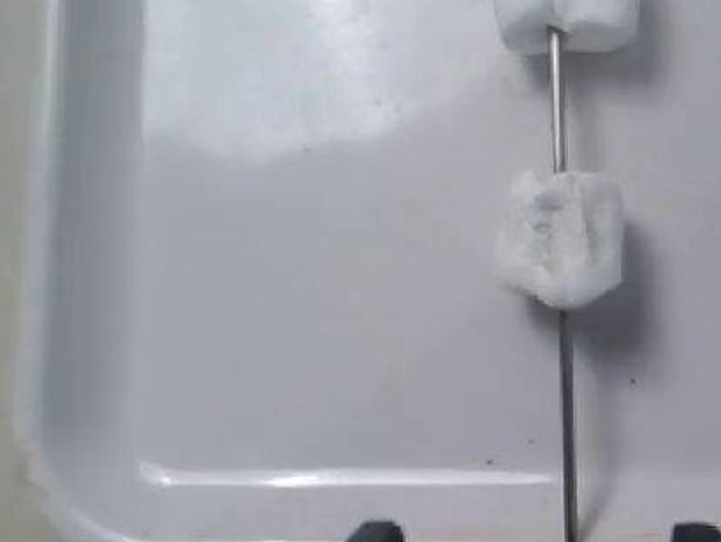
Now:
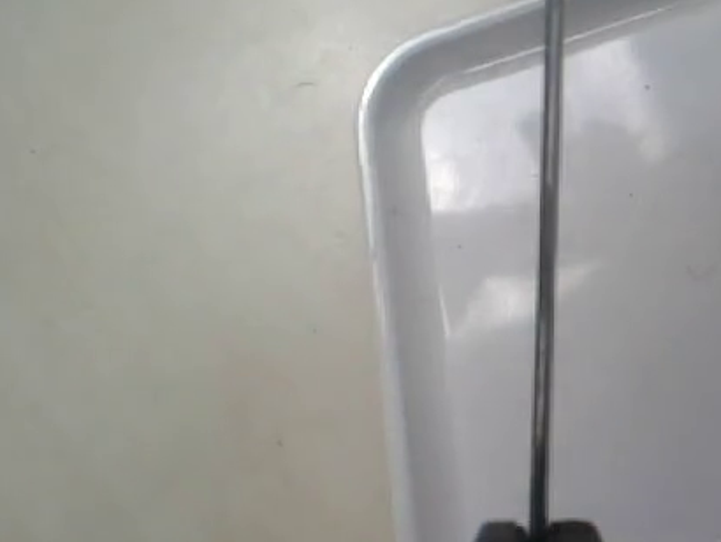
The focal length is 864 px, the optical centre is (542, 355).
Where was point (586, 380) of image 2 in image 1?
[330, 218]
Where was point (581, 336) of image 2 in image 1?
[332, 154]
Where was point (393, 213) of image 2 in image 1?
out of view
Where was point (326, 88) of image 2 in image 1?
out of view
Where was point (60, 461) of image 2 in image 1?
out of view
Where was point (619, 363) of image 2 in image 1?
[381, 201]
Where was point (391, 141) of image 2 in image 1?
out of view
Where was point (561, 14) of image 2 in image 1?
out of view
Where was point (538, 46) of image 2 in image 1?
out of view
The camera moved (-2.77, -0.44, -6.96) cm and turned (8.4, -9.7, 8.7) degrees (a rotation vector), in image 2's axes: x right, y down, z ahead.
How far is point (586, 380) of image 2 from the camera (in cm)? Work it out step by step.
Match in image 1: (330, 218)
Lens distortion: small
Corrected for the turn = (330, 218) rotated by (-8.4, 9.7, -8.7) degrees = (473, 369)
Disparity in x = 473 - 586 = -113 px
Pixels from centre = 473 - 542 = -69 px
Depth = (focal length * move right - pixels from centre * move ahead) / disparity = (864 * (-2.77) - (-69) * (-6.96)) / (-113) = (-2393.28 - 480.24) / (-113) = -2873.52 / (-113) = 25.4 cm
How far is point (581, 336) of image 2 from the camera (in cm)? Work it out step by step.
Match in image 1: (332, 154)
Lens distortion: small
Corrected for the turn = (332, 154) rotated by (-8.4, 9.7, -8.7) degrees = (467, 309)
Disparity in x = 467 - 581 = -114 px
Pixels from centre = 467 - 542 = -75 px
Depth = (focal length * move right - pixels from centre * move ahead) / disparity = (864 * (-2.77) - (-75) * (-6.96)) / (-114) = (-2393.28 - 522) / (-114) = -2915.28 / (-114) = 25.6 cm
